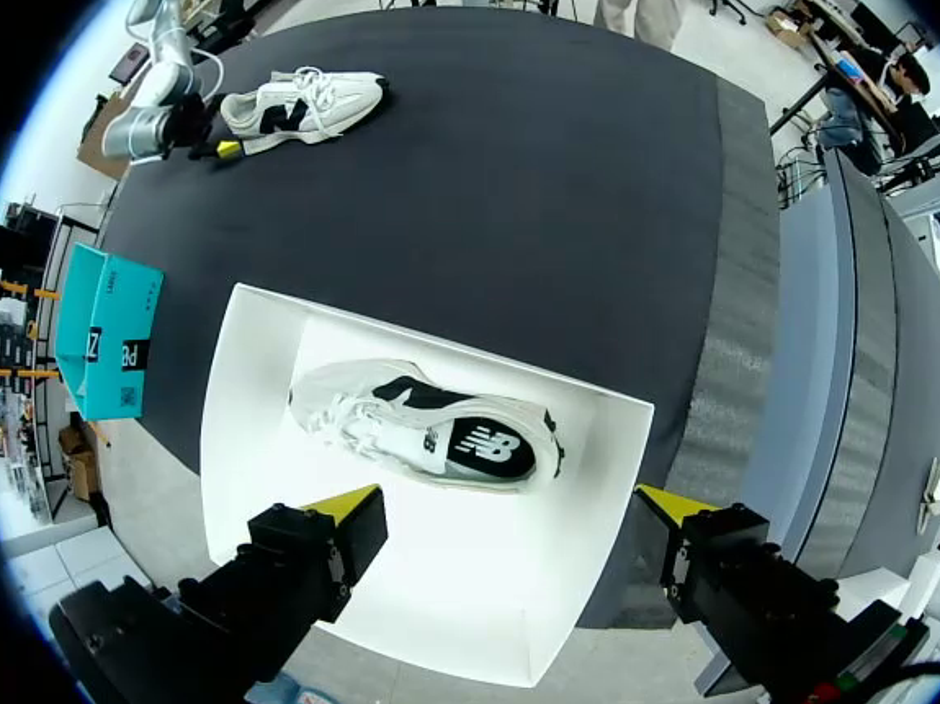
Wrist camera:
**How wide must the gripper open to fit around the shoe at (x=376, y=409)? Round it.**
approximately 8 centimetres

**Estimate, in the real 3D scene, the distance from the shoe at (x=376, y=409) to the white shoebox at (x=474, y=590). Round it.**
approximately 27 centimetres

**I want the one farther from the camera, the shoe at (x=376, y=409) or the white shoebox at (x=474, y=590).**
the white shoebox

